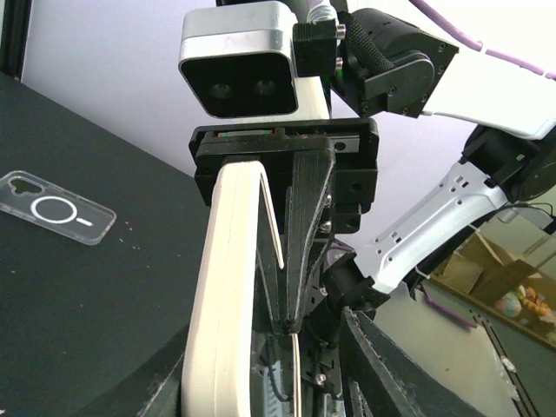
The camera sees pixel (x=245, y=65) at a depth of 12.8 cm.
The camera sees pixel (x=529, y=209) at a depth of 68.6 cm.
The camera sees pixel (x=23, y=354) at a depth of 32.8 cm.
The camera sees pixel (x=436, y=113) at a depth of 29.6 cm.
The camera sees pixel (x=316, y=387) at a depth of 46.6 cm.
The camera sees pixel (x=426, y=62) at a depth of 22.6 cm.
